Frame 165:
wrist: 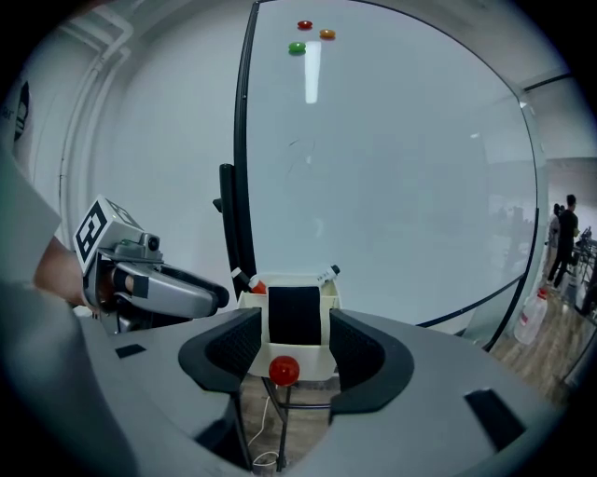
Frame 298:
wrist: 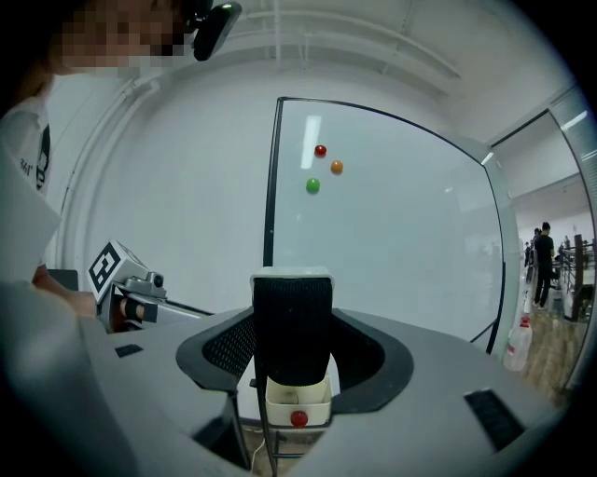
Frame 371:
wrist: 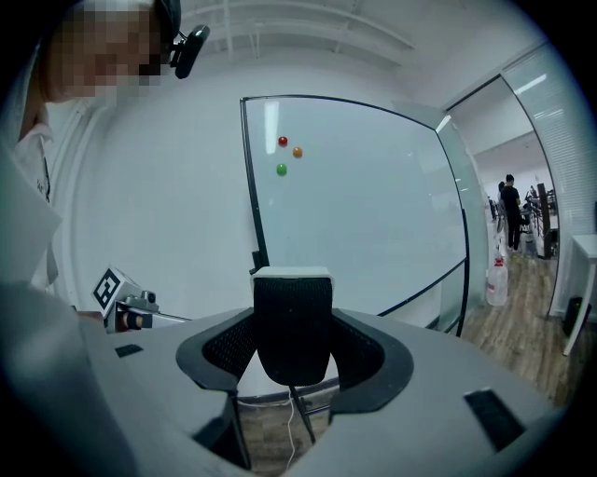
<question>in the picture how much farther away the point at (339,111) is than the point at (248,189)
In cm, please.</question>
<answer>6.3</answer>
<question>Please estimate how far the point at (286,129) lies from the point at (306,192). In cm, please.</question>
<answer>24.0</answer>
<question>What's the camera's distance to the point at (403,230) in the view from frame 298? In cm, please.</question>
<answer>30.4</answer>
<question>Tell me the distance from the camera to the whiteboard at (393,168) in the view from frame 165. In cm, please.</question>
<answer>16.7</answer>
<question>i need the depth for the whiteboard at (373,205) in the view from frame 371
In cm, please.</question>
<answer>44.8</answer>
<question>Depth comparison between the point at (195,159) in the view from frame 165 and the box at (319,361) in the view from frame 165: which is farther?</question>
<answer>point at (195,159) in the view from frame 165</answer>
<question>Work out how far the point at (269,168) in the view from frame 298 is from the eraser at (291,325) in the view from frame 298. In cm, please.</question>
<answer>32.7</answer>
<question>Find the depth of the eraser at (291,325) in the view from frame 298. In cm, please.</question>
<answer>8.8</answer>
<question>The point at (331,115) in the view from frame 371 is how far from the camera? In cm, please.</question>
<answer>43.8</answer>
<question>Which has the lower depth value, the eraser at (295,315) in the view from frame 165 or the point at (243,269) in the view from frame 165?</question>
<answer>eraser at (295,315) in the view from frame 165</answer>
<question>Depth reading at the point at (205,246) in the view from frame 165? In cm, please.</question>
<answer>22.0</answer>
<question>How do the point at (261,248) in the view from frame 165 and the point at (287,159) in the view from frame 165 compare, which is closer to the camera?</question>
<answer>point at (287,159) in the view from frame 165</answer>
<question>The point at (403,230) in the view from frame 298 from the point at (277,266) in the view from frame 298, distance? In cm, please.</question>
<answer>31.7</answer>
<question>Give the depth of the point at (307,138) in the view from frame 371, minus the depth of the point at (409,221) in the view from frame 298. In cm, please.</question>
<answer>10.6</answer>
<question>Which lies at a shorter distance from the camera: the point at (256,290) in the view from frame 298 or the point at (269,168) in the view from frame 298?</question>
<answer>point at (256,290) in the view from frame 298</answer>
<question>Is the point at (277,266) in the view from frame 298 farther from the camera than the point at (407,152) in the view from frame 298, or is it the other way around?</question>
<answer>point at (407,152) in the view from frame 298</answer>
